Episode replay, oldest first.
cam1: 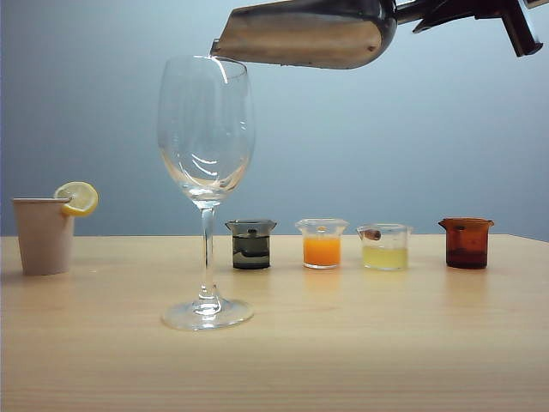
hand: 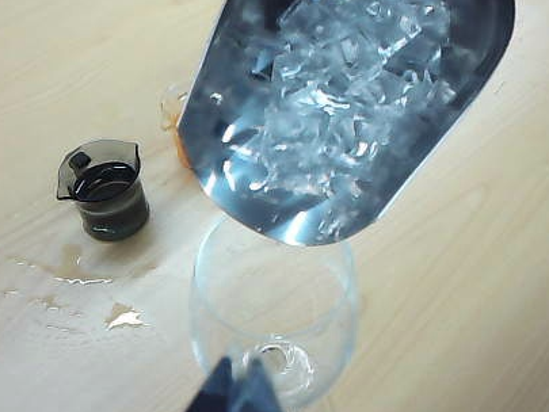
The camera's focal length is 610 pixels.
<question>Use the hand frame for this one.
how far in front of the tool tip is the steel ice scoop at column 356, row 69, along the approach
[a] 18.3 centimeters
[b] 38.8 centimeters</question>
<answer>a</answer>
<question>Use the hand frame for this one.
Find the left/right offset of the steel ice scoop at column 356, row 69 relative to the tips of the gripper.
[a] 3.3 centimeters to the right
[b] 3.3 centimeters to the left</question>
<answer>a</answer>
